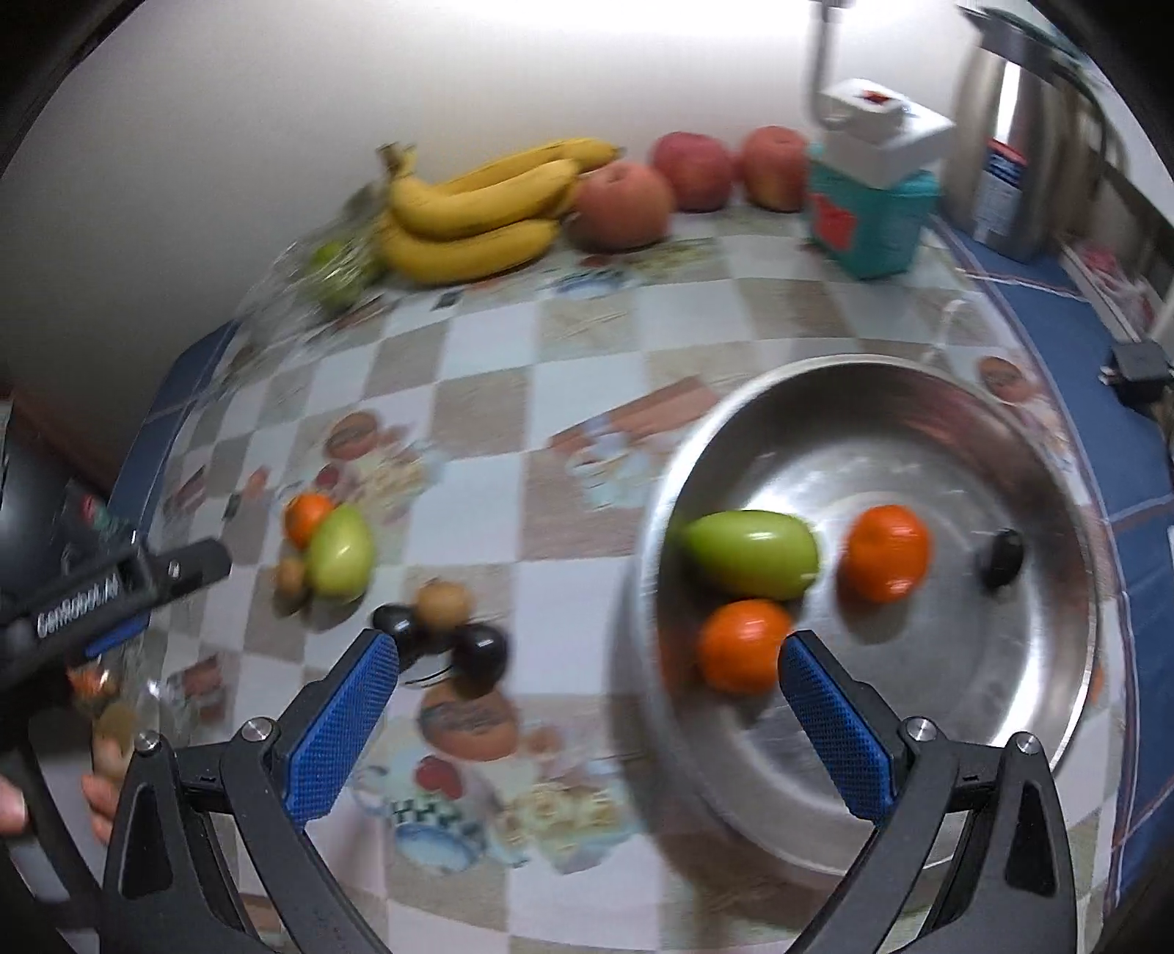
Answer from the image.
the green mango located at (x=748, y=551) broader than 15 millimeters
Return a boolean.
=> true
Given the steel bowl and the green mango located at (x=748, y=551), return the one farther from the camera.
=> the steel bowl
